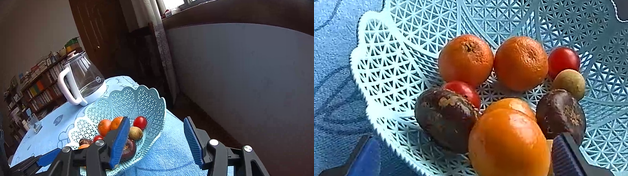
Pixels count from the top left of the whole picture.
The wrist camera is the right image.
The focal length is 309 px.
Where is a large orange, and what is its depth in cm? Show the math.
Pixel: (509, 151)
Edge pixels: (472, 167), (543, 133)
Size in pixels = √((543 − 472)² + (167 − 133)²) = 79 px
Real size ≈ 3.7 cm
Distance from the camera = focal length × real size / size in pixels = 309 × 3.7 / 79 = 14.5 cm
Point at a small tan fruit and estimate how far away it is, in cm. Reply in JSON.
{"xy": [569, 83], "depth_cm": 20.9}
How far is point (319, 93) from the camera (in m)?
0.20
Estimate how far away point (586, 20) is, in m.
0.25
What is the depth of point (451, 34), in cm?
25.1
